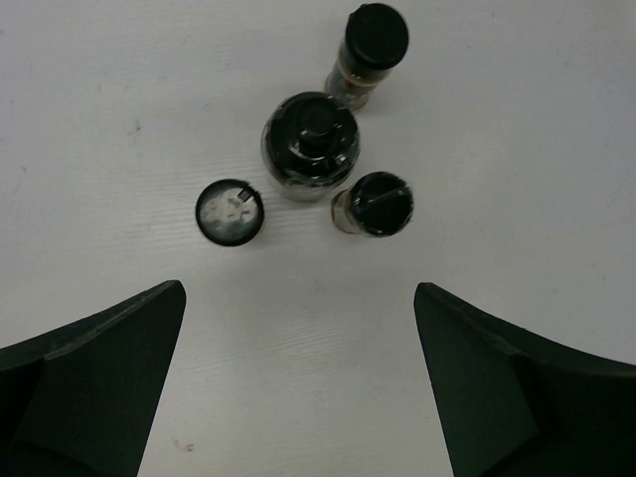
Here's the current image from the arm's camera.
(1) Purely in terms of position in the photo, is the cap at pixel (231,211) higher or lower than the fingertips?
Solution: higher
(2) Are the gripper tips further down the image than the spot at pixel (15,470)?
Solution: no
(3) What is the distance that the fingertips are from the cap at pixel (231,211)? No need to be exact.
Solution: 10 centimetres
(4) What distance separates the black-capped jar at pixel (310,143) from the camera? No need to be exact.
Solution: 21 centimetres
